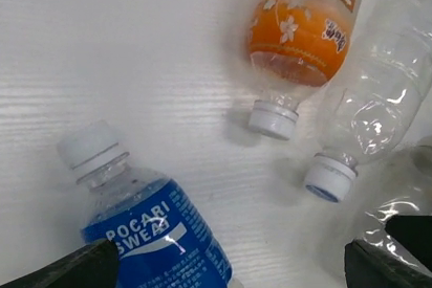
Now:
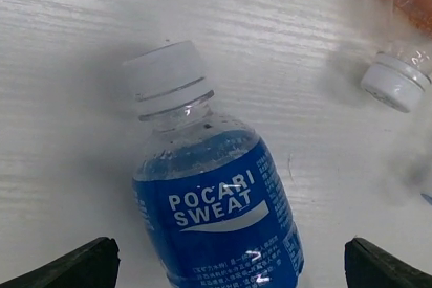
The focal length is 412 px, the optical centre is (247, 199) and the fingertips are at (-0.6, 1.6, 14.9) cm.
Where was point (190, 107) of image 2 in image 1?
[111, 165]
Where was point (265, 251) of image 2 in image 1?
[190, 261]
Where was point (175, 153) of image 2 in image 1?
[105, 200]
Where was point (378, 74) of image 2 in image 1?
[257, 117]
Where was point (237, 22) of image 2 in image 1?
[142, 102]
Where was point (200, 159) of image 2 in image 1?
[124, 200]
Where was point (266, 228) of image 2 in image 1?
[187, 243]
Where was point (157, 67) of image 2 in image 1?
[81, 142]
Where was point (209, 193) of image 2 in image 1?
[135, 223]
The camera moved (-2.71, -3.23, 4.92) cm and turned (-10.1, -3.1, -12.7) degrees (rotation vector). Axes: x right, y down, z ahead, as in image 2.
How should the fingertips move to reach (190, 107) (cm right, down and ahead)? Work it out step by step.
Same point in image 1: (111, 165)
Lens distortion: small
With the camera's turn undone = (111, 165) rotated by (10.1, 3.1, 12.7) degrees = (150, 64)
Disparity in y = 64 - 107 = -43 px
Pixels from centre = 64 - 199 = -135 px
Depth = (focal length * move down - pixels from centre * move ahead) / disparity = (412 * (-3.23) - (-135) * 4.92) / (-43) = (-1330.76 - (-664.2)) / (-43) = -666.56 / (-43) = 15.5 cm
Right of the camera = (x - centre x) * depth / focal length = (190 - 247) * 15.5 / 412 = -2.1 cm
Down from the camera = (y - centre y) * depth / focal length = (107 - 199) * 15.5 / 412 = -3.5 cm
From the fingertips = (right, down, depth) - fingertips = (-2.1, -3.5, 15.5) - (-0.6, 1.6, 14.9) = (-1.5, -5.1, 0.6) cm
Between the fingers? no
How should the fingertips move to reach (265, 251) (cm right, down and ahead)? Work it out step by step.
Same point in image 1: (190, 261)
Lens distortion: small
With the camera's turn undone = (190, 261) rotated by (10.1, 3.1, 12.7) degrees = (209, 177)
Disparity in y = 177 - 251 = -74 px
Pixels from centre = 177 - 199 = -22 px
Depth = (focal length * move down - pixels from centre * move ahead) / disparity = (412 * (-3.23) - (-22) * 4.92) / (-74) = (-1330.76 - (-108.24)) / (-74) = -1222.52 / (-74) = 16.5 cm
Right of the camera = (x - centre x) * depth / focal length = (265 - 247) * 16.5 / 412 = 0.7 cm
Down from the camera = (y - centre y) * depth / focal length = (251 - 199) * 16.5 / 412 = 2.1 cm
From the fingertips = (right, down, depth) - fingertips = (0.7, 2.1, 16.5) - (-0.6, 1.6, 14.9) = (1.3, 0.5, 1.6) cm
Between the fingers? maybe
